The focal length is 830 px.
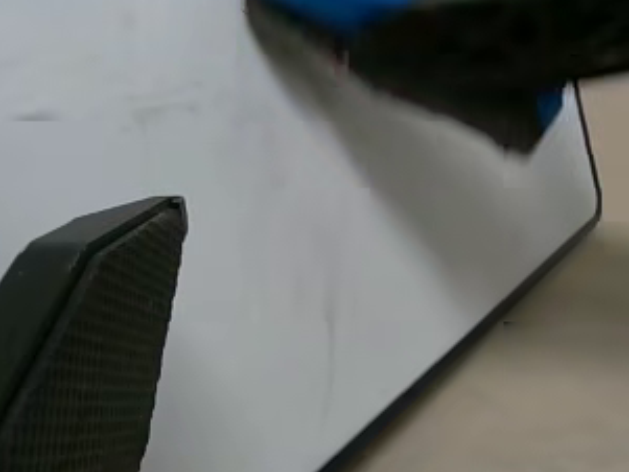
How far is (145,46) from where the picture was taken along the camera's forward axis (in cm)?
14.7

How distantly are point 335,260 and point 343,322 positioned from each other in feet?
0.047

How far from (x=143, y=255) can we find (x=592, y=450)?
14.3 cm

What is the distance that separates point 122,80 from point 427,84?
0.183 feet

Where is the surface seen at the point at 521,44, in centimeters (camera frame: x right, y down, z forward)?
(3.8, -3.5, 14.8)

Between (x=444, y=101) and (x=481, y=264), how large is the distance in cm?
9.0

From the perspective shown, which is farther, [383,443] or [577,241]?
[577,241]

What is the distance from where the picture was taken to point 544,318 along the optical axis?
25.1 centimetres

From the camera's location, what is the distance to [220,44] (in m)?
0.162

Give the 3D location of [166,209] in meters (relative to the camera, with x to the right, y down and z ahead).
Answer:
(-0.017, -0.003, 0.098)

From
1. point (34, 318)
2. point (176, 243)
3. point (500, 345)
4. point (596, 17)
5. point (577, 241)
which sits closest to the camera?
point (34, 318)

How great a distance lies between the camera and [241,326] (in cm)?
16.1

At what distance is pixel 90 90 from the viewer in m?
0.137

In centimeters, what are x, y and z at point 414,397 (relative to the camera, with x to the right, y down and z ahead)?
(2.5, 4.0, 20.8)

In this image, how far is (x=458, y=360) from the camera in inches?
9.01

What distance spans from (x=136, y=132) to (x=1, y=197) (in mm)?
29

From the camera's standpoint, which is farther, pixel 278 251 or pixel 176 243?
pixel 278 251

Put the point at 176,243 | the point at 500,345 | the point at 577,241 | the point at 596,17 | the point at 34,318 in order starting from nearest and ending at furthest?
the point at 34,318, the point at 176,243, the point at 596,17, the point at 500,345, the point at 577,241

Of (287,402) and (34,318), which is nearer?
(34,318)

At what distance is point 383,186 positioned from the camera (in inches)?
7.92

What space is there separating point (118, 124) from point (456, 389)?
4.63 inches

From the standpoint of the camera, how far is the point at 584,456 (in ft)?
0.629

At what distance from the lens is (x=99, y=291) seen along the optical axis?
76 mm
